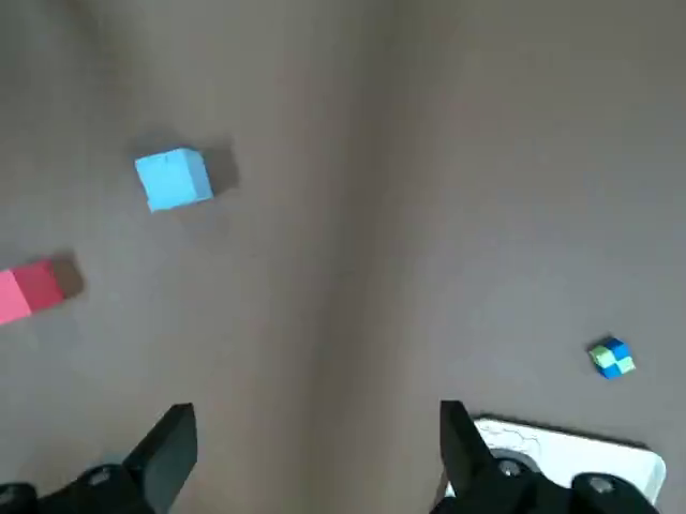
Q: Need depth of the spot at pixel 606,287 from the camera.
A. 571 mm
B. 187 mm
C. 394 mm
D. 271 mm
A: A. 571 mm
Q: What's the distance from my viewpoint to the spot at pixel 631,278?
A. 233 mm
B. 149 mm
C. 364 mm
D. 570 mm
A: D. 570 mm
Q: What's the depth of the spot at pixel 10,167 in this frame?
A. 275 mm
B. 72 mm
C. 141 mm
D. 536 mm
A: D. 536 mm
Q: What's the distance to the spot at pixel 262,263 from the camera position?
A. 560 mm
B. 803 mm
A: A. 560 mm
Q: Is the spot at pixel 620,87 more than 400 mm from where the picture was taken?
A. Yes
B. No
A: A. Yes
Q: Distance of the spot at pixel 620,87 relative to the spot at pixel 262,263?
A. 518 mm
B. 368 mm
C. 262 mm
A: A. 518 mm
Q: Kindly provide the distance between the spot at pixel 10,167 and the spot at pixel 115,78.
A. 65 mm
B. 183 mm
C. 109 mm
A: B. 183 mm
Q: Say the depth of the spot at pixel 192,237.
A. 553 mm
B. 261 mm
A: A. 553 mm
